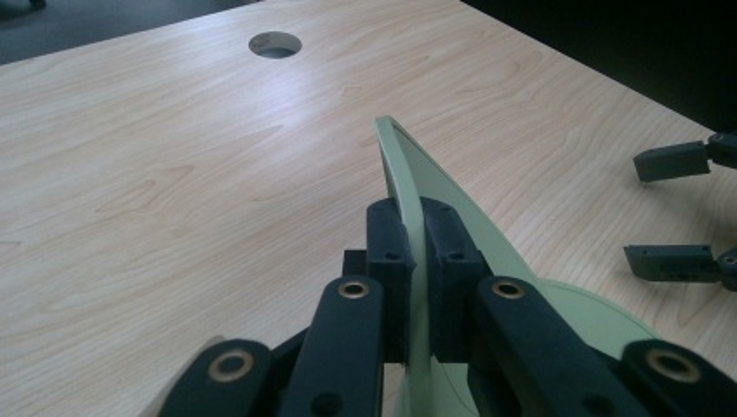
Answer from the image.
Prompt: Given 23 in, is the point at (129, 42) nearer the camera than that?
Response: Yes

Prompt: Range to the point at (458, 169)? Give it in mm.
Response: 279 mm

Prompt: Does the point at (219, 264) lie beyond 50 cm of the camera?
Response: No

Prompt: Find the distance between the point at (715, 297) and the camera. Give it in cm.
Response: 23.3 cm

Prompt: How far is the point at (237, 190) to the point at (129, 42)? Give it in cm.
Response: 21.0 cm

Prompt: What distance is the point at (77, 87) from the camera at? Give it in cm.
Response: 29.2 cm

